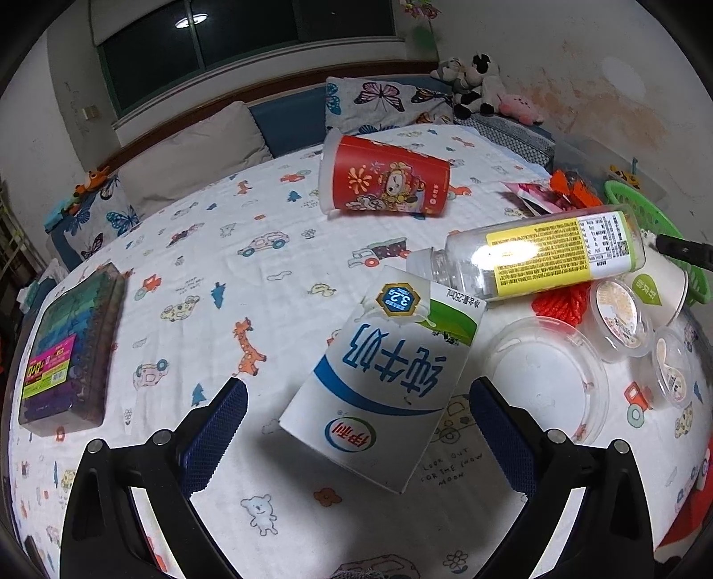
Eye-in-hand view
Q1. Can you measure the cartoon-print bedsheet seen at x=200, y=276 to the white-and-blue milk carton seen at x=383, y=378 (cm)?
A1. 22.1 cm

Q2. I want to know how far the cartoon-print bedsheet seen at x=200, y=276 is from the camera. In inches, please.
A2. 9.7 in

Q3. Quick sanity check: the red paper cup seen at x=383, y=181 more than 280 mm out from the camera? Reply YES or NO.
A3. NO

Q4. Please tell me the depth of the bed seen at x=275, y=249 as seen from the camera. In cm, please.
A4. 25.2 cm

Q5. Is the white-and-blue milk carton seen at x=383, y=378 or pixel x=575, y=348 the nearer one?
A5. the white-and-blue milk carton seen at x=383, y=378

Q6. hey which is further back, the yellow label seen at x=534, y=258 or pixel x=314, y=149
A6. pixel x=314, y=149

